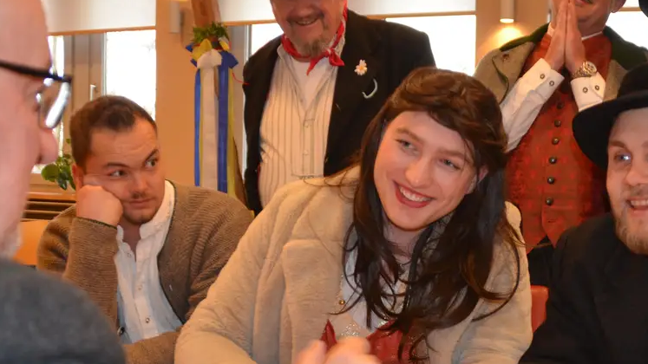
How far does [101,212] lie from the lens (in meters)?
2.49

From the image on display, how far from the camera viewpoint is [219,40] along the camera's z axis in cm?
359

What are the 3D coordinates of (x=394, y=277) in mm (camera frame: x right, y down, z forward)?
(162, 219, 1996)

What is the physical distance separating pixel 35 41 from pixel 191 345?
47.8 inches

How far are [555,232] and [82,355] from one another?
2.09 meters

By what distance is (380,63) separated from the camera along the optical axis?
3260 millimetres

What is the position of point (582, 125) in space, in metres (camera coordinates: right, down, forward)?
(0.57, -0.13, 1.88)

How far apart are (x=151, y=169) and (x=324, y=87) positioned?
0.96 metres

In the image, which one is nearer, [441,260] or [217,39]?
[441,260]

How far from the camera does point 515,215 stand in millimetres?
2167

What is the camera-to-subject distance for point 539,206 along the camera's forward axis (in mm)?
2605

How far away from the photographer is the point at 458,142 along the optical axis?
1.93 m

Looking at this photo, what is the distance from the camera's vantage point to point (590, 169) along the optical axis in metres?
2.57

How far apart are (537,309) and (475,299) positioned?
0.90ft

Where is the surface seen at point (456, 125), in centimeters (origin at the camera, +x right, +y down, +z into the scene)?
(29, -12, 191)

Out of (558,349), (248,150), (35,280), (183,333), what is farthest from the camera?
(248,150)

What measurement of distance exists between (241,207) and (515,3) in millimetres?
3132

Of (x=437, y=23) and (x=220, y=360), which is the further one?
(x=437, y=23)

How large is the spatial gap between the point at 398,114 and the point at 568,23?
0.90 meters

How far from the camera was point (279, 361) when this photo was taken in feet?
6.62

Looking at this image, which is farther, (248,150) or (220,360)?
(248,150)

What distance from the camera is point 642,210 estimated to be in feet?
5.61

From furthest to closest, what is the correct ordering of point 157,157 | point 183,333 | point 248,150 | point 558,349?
1. point 248,150
2. point 157,157
3. point 183,333
4. point 558,349
